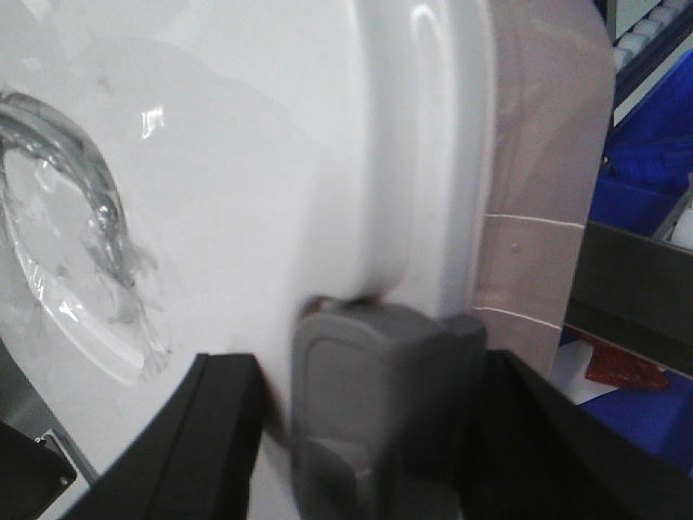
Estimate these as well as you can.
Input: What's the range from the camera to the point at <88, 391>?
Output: roughly 7.5 in
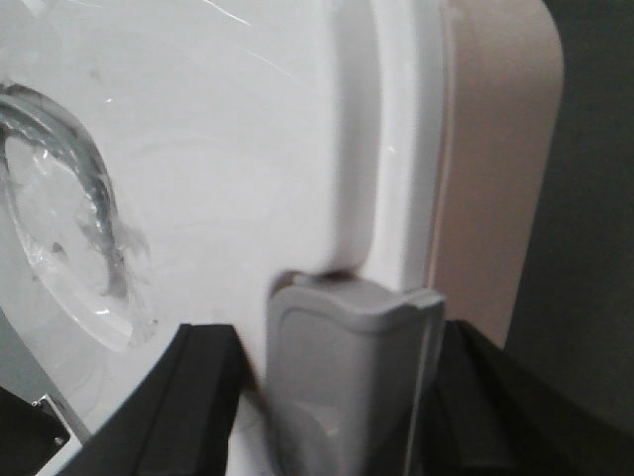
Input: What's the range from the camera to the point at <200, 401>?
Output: roughly 3.2 in
